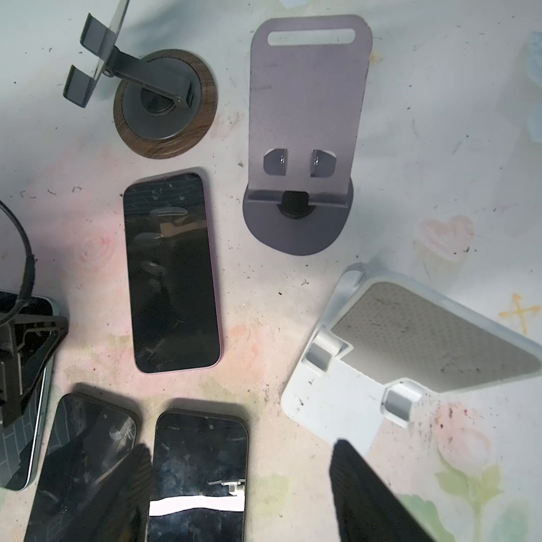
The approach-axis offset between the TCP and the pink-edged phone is 6 in.
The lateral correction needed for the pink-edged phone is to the left.
